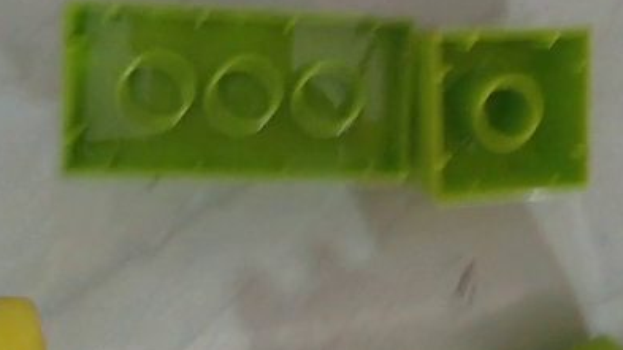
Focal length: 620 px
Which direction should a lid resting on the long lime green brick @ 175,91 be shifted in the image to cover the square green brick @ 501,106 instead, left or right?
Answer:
right
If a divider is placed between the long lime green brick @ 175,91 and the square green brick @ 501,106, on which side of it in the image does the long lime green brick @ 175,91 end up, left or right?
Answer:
left
